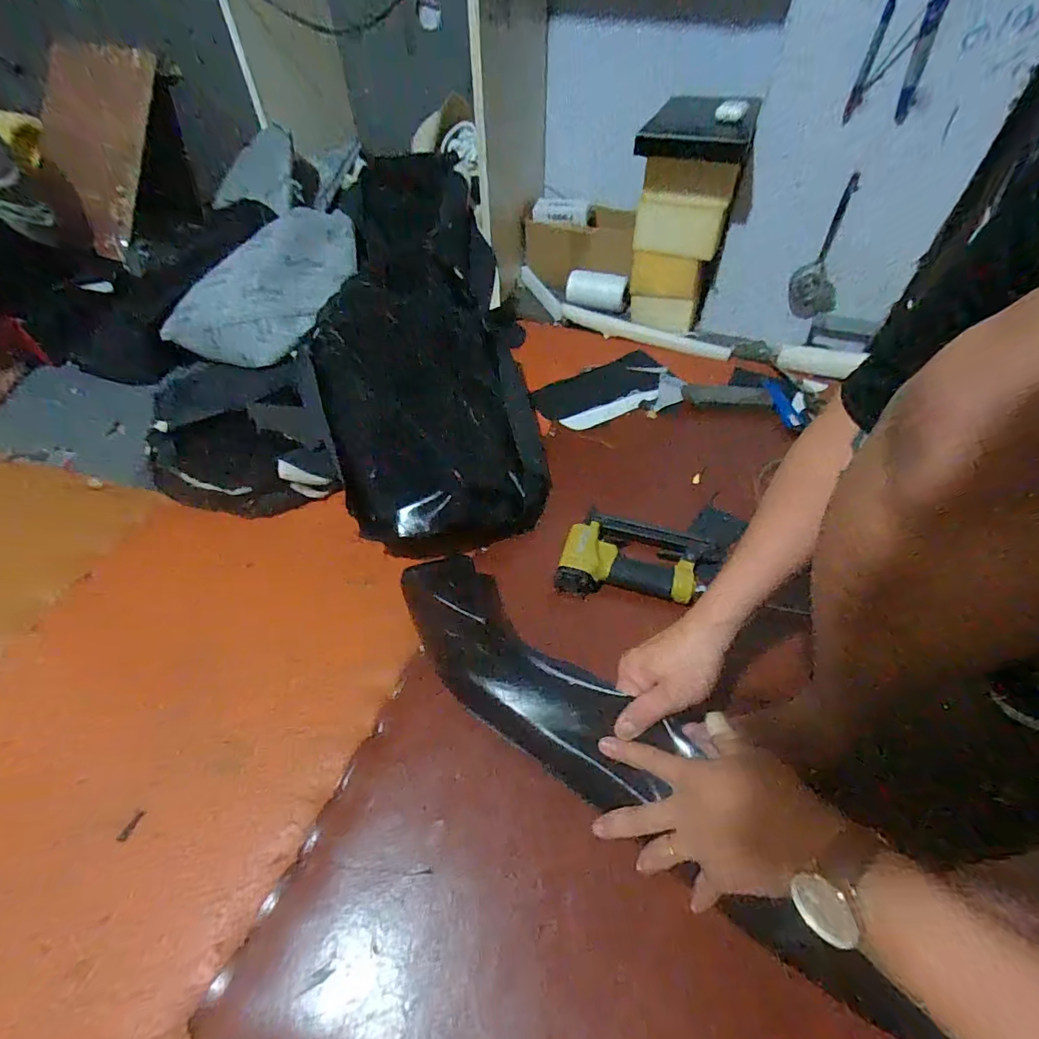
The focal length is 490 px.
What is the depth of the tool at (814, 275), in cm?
85.2
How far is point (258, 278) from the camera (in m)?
0.88
